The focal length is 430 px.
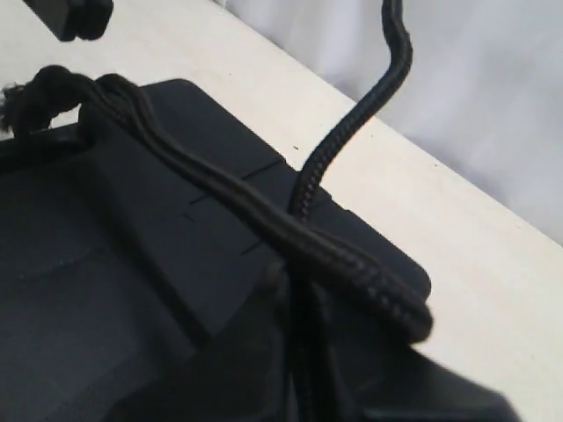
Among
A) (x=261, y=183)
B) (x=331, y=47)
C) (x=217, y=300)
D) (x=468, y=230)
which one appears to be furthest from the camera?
(x=331, y=47)

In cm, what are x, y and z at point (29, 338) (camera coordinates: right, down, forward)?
(-8.4, 4.8, 14.6)

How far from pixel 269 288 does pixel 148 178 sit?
5.44 inches

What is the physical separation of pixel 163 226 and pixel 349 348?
142 mm

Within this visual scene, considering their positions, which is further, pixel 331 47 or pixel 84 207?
pixel 331 47

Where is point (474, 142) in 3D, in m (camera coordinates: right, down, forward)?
(0.200, -0.053, 0.450)

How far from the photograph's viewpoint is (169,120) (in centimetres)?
25.5

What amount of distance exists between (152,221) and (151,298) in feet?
0.13

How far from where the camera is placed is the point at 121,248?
7.20 inches

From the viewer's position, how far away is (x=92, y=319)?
157 millimetres

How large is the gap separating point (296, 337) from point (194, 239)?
102 millimetres

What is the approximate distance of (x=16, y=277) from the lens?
16.0 cm

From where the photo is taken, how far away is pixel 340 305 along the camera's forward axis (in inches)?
3.55

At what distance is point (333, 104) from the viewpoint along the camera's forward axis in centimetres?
50.2

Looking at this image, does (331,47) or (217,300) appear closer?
(217,300)

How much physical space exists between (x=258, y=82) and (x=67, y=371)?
0.39 metres

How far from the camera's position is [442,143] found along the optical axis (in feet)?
1.55

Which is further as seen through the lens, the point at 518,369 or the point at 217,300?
the point at 518,369

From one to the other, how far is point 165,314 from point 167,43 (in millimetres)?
391

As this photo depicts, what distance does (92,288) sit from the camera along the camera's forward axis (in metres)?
0.17

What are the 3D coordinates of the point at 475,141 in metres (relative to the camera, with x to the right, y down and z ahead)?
(0.201, -0.054, 0.449)

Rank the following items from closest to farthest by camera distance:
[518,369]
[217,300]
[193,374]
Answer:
[193,374] → [217,300] → [518,369]

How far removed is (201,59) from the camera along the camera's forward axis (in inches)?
18.94
